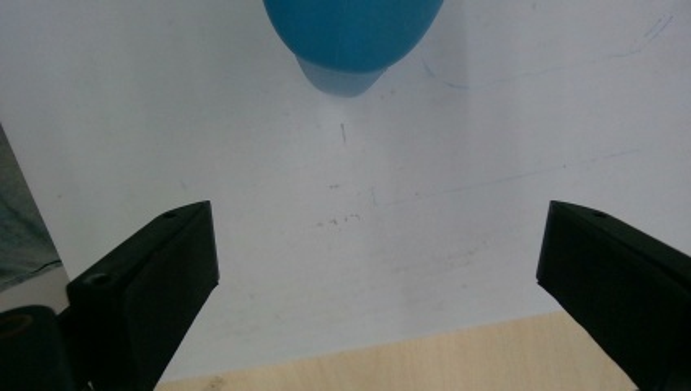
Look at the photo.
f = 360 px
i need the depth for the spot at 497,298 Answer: approximately 29.4 cm
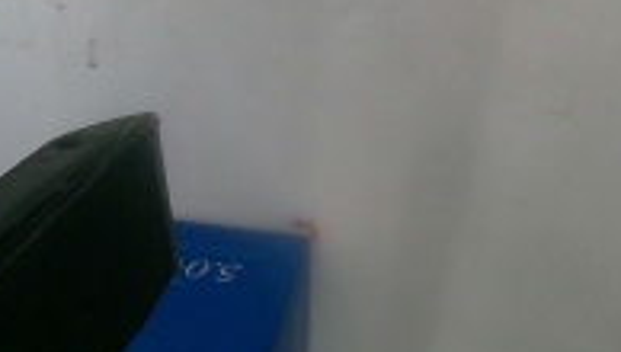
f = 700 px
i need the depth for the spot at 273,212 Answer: approximately 26.4 cm
